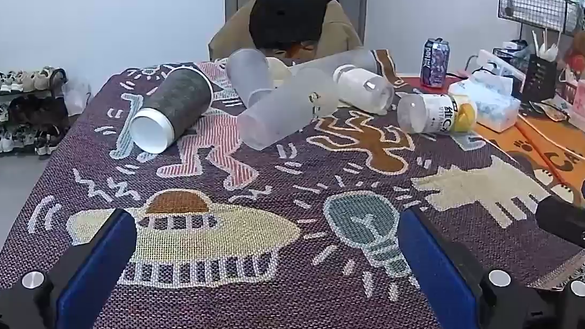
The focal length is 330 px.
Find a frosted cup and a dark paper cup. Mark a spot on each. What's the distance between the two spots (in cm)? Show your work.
Frosted cup: pixel (305, 98), depth ≈ 47.6 cm
Dark paper cup: pixel (180, 100), depth ≈ 45.9 cm
Offset in the image plane ≈ 17.9 cm
Depth offset = 47.6 − 45.9 = 1.7 cm
Total distance = √(offset in the image plane² + depth offset²) = √(17.9² + 1.7²) = 18.0 cm
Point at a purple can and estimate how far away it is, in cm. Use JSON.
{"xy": [436, 52], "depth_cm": 69.3}
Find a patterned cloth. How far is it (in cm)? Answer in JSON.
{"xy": [266, 305], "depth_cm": 22.9}
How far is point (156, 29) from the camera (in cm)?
183.0
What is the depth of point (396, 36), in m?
1.717
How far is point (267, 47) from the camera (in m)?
1.261
